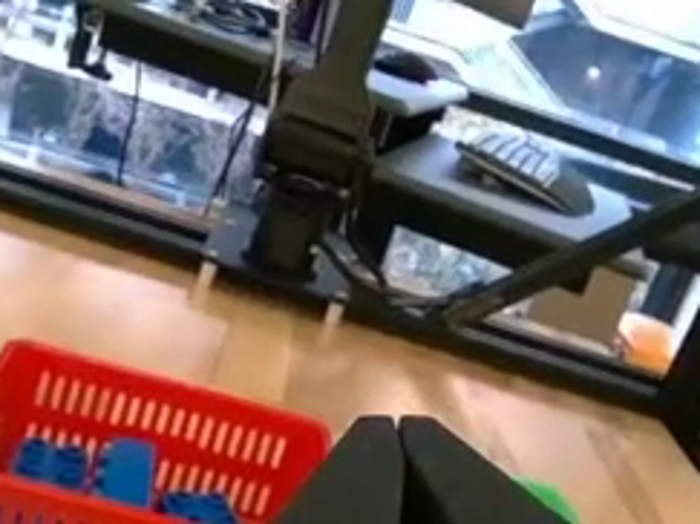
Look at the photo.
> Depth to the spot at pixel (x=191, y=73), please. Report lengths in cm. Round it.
116
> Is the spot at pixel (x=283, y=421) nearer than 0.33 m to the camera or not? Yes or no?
no
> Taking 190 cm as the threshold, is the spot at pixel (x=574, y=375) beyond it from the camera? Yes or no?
no
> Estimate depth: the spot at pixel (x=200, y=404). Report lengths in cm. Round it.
42
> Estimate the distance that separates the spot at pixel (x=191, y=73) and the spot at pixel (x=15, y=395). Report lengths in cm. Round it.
82
